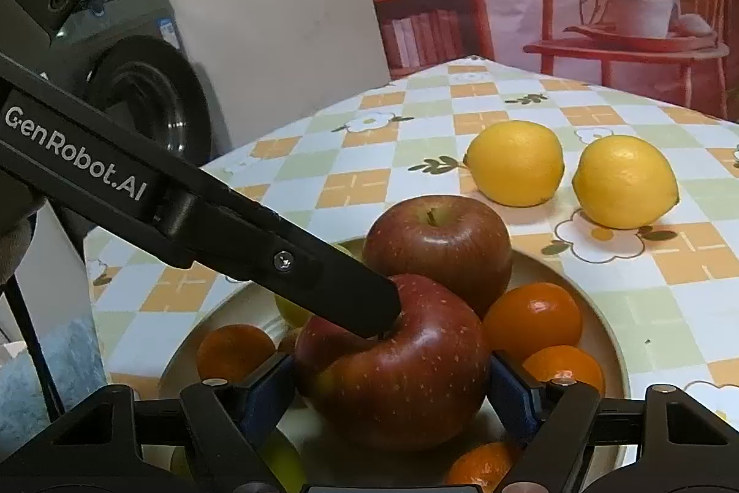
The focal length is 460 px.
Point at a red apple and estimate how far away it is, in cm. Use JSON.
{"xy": [407, 390], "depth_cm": 11.9}
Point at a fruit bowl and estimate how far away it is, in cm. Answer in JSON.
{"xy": [332, 462], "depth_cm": 16.7}
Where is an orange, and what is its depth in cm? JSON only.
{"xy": [553, 362], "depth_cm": 14.9}
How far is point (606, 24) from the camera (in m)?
0.735
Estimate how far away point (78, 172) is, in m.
0.069
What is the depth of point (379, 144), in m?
0.421
